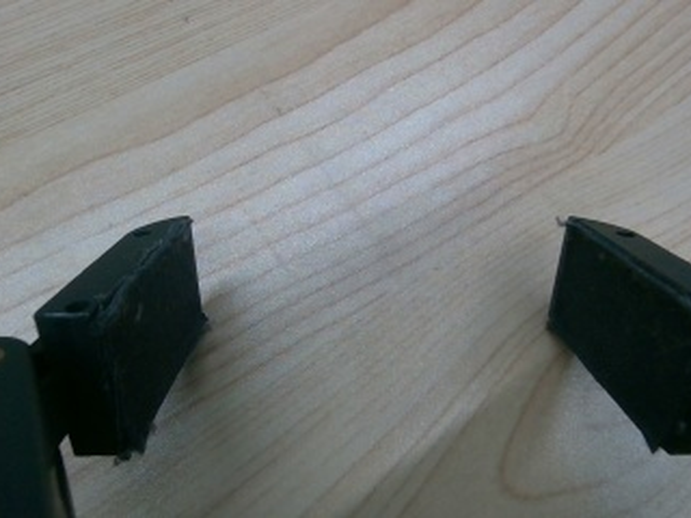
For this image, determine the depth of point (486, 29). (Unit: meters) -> It's roughly 0.141 m from the lens.
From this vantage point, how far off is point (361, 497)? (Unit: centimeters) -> About 9.0 cm from the camera.
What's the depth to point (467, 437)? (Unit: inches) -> Its depth is about 3.7 in.
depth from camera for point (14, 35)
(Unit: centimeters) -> Depth: 13.8 cm.
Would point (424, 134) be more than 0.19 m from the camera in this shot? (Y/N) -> N
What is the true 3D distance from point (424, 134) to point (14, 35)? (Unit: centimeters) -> It comes to 12.5 cm.
